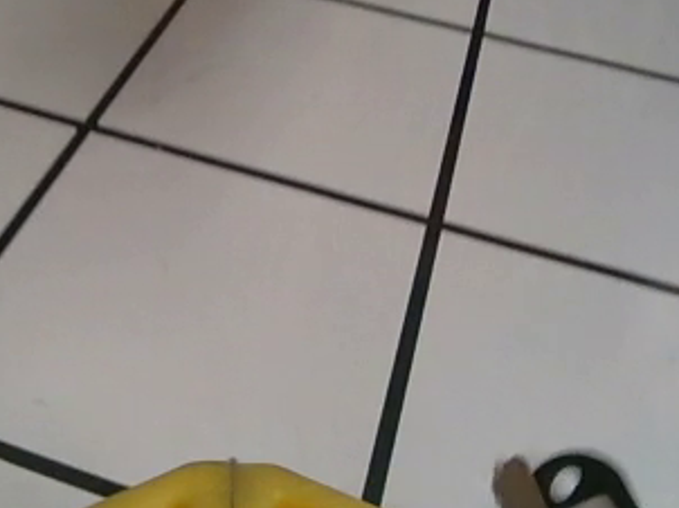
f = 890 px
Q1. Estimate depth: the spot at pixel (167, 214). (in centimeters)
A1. roughly 22.6 centimetres

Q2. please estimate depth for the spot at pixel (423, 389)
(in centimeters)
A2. roughly 20.3 centimetres

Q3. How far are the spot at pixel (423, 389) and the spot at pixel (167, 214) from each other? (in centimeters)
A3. roughly 7.8 centimetres

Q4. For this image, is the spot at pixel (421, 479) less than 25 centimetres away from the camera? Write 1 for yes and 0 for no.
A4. 1

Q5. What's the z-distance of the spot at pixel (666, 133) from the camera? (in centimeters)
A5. roughly 28.5 centimetres

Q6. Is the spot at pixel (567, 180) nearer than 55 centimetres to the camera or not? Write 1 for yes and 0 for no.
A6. 1

